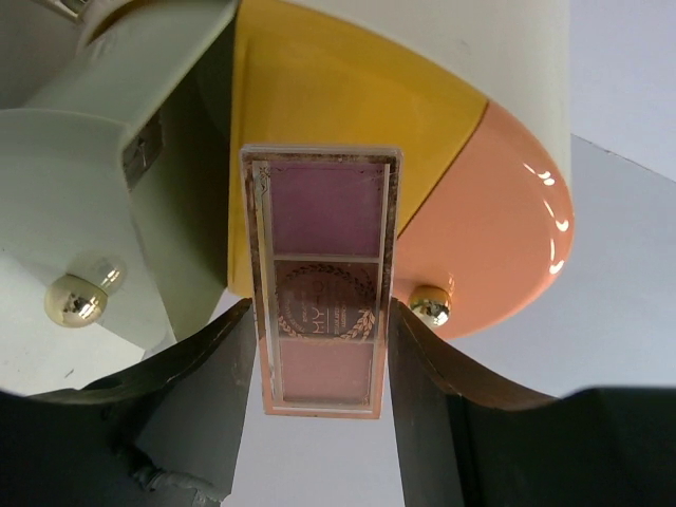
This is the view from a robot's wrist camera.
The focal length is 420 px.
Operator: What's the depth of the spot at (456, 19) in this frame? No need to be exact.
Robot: 126 mm
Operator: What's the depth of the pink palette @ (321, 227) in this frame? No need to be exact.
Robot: 125 mm
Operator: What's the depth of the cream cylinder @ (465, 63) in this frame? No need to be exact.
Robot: 122 mm
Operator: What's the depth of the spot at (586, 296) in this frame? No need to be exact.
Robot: 583 mm
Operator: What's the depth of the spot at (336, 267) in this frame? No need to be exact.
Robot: 132 mm
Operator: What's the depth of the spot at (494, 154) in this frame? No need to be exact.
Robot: 133 mm
